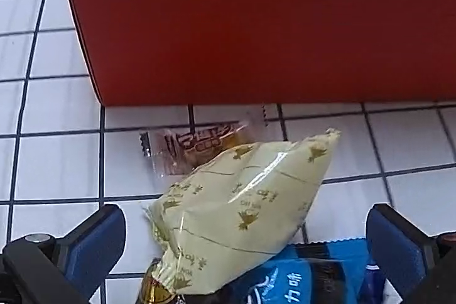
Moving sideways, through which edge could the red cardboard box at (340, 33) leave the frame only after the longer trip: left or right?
left

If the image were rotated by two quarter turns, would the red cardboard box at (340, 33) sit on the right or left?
left

